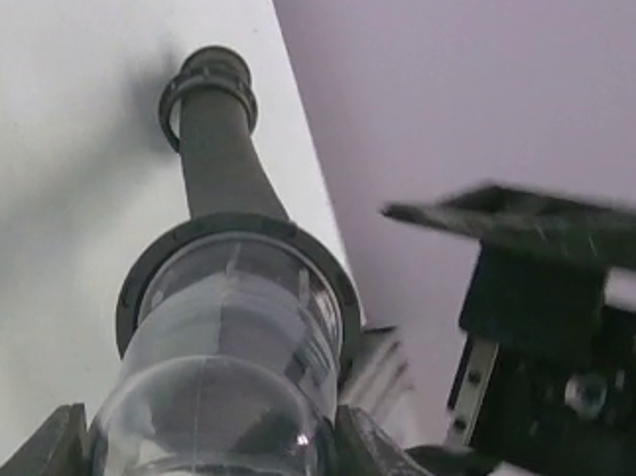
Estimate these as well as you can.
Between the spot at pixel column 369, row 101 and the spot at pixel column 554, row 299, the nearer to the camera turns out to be the spot at pixel column 554, row 299.
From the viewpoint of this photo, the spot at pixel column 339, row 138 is 871 millimetres away.
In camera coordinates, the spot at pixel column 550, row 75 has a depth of 784 millimetres.
